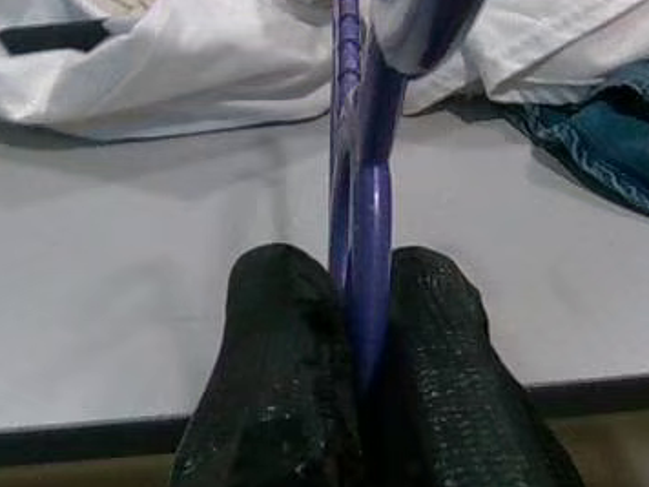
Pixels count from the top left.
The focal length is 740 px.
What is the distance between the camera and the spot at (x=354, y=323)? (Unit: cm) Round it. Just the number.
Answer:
8
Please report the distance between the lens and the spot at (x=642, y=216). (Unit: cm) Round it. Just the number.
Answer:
32
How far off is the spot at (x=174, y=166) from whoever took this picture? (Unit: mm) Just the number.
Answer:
347
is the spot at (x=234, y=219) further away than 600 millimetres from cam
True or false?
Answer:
False
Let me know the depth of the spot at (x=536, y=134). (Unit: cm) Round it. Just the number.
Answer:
37
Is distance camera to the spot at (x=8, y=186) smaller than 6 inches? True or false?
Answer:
False
